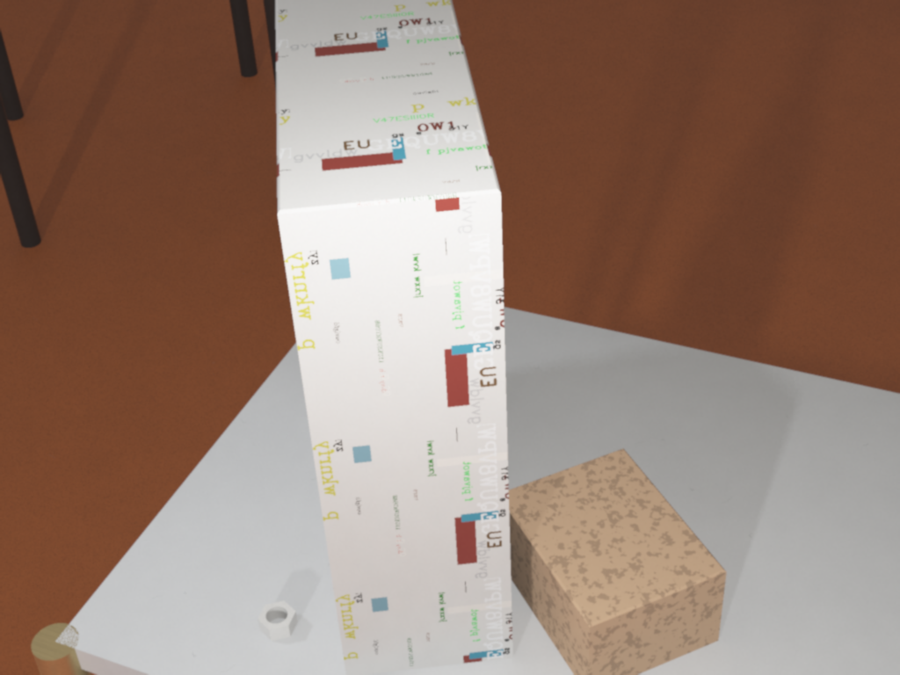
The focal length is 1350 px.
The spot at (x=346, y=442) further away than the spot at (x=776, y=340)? no
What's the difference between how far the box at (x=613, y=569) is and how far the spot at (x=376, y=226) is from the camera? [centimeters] 10.5 cm
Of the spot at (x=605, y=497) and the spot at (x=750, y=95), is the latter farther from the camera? yes
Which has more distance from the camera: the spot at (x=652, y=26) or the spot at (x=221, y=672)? the spot at (x=652, y=26)
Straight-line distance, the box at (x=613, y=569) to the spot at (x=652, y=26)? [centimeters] 194.0 cm
